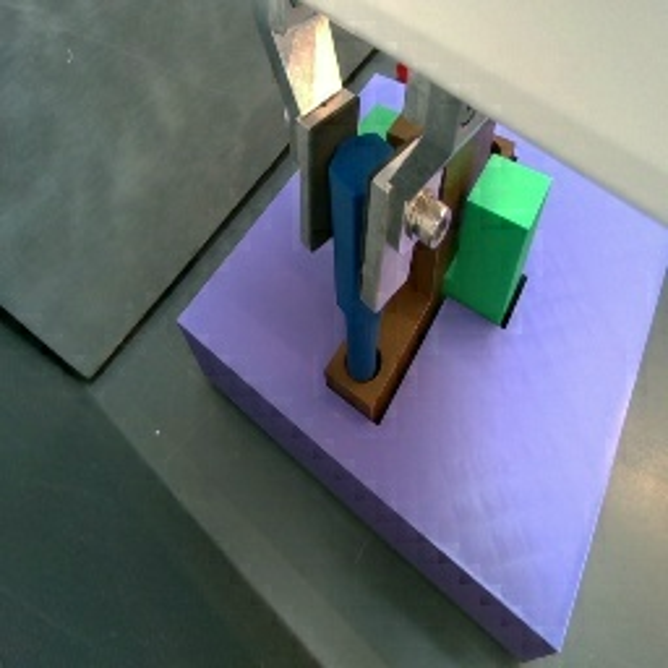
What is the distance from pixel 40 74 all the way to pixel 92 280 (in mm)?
113

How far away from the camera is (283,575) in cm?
23.1

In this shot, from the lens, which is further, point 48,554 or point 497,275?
point 497,275

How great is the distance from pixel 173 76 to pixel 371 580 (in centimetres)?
32.2

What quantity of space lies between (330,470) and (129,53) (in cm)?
28.8

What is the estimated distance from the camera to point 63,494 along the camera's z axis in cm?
17.5

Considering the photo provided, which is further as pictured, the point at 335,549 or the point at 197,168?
the point at 197,168

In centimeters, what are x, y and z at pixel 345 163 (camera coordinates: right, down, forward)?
(0.6, -4.2, 13.2)

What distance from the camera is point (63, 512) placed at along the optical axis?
0.165 metres

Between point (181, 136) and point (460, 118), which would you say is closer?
point (460, 118)

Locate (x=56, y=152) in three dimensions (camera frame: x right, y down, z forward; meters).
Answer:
(-0.194, -0.099, 0.291)

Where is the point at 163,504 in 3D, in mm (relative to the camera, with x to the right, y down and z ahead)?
(-96, 74, 239)

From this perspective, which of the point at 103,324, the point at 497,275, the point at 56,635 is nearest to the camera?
the point at 56,635

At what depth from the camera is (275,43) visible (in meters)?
0.114

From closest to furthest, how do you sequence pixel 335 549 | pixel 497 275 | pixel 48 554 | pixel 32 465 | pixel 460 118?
pixel 460 118
pixel 48 554
pixel 32 465
pixel 497 275
pixel 335 549

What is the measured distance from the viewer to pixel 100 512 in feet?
0.605

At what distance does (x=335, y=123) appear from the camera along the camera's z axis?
0.132 m

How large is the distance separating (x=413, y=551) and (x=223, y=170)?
27.8cm

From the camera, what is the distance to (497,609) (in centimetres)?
17.6

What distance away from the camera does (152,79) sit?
0.327m

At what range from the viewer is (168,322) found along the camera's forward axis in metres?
0.322

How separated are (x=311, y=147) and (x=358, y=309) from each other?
0.054 metres

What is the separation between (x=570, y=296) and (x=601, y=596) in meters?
0.120
